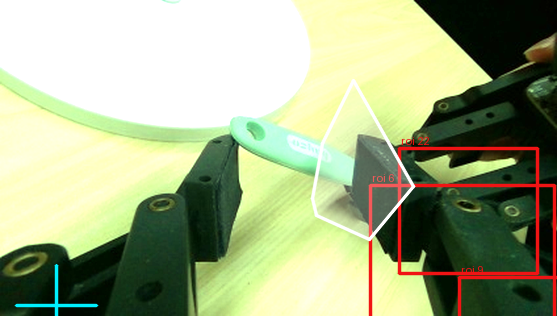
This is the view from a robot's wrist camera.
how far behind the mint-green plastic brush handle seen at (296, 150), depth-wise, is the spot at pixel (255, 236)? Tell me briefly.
The spot at pixel (255, 236) is 4.2 cm farther back.
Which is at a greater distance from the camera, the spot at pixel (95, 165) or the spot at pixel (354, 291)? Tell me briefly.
The spot at pixel (354, 291) is farther.
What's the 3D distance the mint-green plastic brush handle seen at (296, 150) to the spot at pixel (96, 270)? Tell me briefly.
They're about 6.5 cm apart.
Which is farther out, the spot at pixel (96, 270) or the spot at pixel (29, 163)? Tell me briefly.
That's the spot at pixel (29, 163).
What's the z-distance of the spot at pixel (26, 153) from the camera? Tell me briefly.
Looks like 11.6 cm.
